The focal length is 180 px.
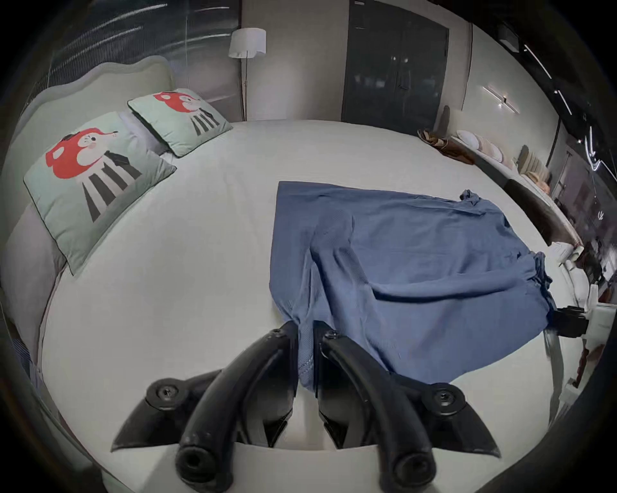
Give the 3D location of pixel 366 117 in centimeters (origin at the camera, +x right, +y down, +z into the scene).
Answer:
(80.6, -181.6, 207.7)

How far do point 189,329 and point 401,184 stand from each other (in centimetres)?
47.6

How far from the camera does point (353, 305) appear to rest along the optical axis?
0.561ft

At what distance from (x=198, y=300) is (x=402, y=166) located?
1.909 feet

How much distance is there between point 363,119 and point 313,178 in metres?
2.51

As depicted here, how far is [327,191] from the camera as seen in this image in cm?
32.6

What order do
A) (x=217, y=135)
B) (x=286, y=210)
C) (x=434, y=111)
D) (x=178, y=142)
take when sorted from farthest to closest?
(x=434, y=111), (x=217, y=135), (x=178, y=142), (x=286, y=210)

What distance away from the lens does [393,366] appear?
0.431 feet

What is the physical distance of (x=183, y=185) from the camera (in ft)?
1.19

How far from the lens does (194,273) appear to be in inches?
7.97

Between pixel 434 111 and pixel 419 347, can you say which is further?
pixel 434 111

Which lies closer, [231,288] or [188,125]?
[231,288]

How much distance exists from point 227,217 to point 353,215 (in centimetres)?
20.3

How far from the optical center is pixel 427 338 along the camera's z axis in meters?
0.15

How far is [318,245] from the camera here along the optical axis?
9.03 inches

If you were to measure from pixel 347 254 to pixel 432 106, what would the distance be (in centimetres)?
311.4

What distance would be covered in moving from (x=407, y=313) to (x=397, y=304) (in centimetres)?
1.5

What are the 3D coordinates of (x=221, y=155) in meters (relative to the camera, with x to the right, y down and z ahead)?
(-0.278, -0.290, 0.492)

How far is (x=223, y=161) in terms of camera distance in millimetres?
450

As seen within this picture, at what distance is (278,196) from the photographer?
12.36 inches

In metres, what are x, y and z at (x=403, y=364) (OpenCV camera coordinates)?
(0.087, 0.110, 0.132)

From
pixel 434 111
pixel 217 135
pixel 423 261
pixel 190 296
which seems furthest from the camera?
pixel 434 111

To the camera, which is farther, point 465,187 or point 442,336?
point 465,187
